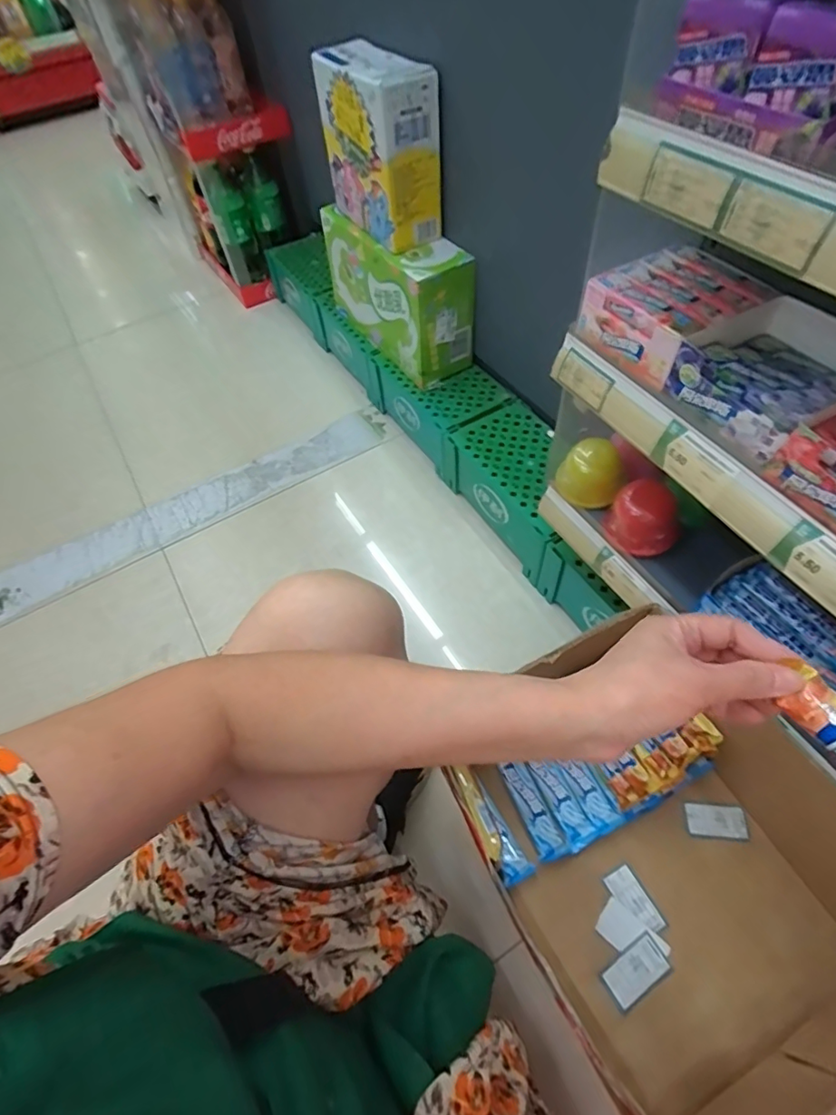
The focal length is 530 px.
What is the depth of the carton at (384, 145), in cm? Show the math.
Edge pixels: (363, 39), (400, 253)
True size: about 34.7 cm
Apparent size = sqrt((400 - 363)^2 + (253 - 39)^2) = 217 px
Depth = focal length * true size / apparent size = 530 * 34.7 / 217 = 84.8 cm
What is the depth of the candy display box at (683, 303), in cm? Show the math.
Edge pixels: (576, 330), (776, 293)
True size: about 18.6 cm
Apparent size = sqrt((776 - 576)^2 + (330 - 293)^2) = 203 px
Depth = focal length * true size / apparent size = 530 * 18.6 / 203 = 48.6 cm
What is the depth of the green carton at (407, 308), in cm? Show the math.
Edge pixels: (322, 208), (467, 367)
True size: about 40.4 cm
Apparent size = sqrt((467 - 322)^2 + (367 - 208)^2) = 215 px
Depth = focal length * true size / apparent size = 530 * 40.4 / 215 = 99.6 cm
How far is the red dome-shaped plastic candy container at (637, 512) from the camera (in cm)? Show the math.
Edge pixels: (642, 478), (642, 558)
True size: about 9.1 cm
Apparent size = 558 - 478 = 80 px
Depth = focal length * true size / apparent size = 530 * 9.1 / 80 = 60.3 cm
